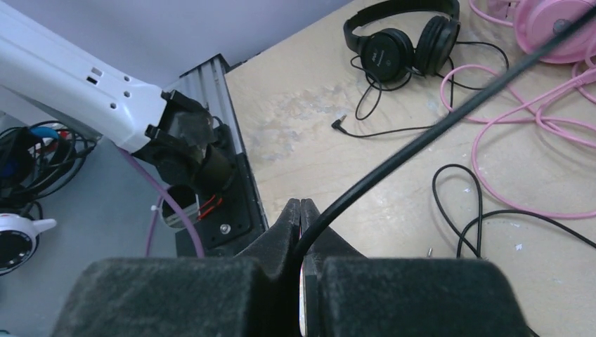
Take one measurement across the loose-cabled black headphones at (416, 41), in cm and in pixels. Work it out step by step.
Actual size ≈ 14.7 cm
Opposite edges: (346, 41), (455, 41)
Size in pixels = 455 - 346 = 109 px
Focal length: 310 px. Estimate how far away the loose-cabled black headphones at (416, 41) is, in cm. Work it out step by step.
Distance = focal length × actual size / size in pixels = 310 × 14.7 / 109 = 41.8 cm
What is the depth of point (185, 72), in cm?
62.7
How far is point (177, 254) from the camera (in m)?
0.413
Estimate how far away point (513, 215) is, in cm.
30.0
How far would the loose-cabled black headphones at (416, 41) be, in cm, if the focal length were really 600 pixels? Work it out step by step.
Distance = focal length × actual size / size in pixels = 600 × 14.7 / 109 = 80.9 cm
